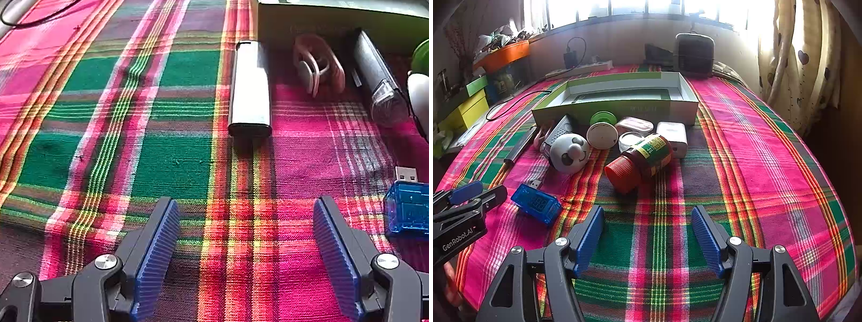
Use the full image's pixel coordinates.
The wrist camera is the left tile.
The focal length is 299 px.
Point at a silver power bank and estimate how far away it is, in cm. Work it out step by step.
Position in the image: (249, 88)
Edge pixels: (231, 89), (268, 89)
Apparent size = 268 - 231 = 37 px
True size ~ 2.1 cm
Distance = focal length * true size / apparent size = 299 * 2.1 / 37 = 17.0 cm
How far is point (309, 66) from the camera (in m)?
0.171
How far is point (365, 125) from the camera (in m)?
0.159
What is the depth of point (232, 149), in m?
0.149
